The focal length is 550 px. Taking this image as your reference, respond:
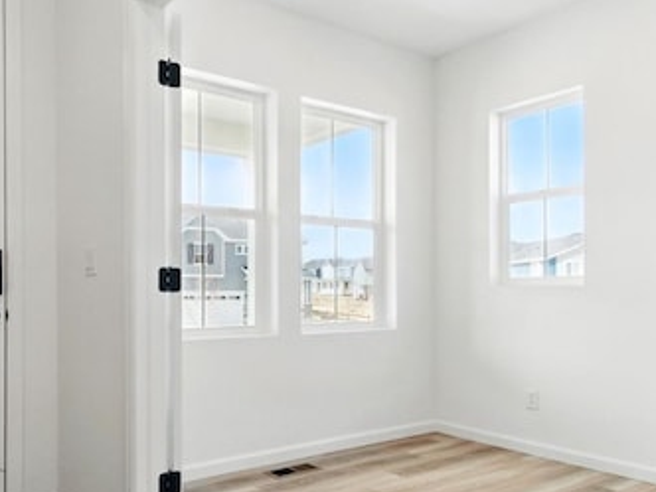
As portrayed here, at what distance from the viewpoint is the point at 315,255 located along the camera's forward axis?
3.99 metres

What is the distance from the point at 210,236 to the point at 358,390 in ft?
5.18

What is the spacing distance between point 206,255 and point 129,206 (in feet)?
4.58

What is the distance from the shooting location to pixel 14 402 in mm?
2377

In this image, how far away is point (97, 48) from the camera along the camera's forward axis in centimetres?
228

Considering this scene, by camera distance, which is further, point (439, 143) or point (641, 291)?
point (439, 143)

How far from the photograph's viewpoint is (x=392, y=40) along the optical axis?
4.42 metres

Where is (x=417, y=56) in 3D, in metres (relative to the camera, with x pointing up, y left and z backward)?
(1.45, -0.62, -4.69)

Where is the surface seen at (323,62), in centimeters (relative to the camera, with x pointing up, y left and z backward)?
(125, 8, -402)

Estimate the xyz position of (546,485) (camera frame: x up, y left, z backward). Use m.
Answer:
(-1.38, -1.20, -3.40)

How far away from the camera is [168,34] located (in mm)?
2143

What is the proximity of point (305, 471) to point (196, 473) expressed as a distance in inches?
27.1

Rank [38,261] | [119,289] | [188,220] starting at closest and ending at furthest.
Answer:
1. [119,289]
2. [38,261]
3. [188,220]

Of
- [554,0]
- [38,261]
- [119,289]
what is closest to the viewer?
[119,289]

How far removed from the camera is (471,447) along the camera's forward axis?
415cm

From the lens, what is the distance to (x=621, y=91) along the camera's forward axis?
3862 mm

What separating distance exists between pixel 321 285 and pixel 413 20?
1911 millimetres

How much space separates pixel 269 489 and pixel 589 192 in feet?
8.84

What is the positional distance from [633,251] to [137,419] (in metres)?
3.11

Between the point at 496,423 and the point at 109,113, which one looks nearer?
the point at 109,113

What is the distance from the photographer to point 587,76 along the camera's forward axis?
4.02 meters

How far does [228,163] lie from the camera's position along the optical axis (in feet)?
11.6

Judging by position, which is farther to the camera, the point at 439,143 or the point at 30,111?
the point at 439,143
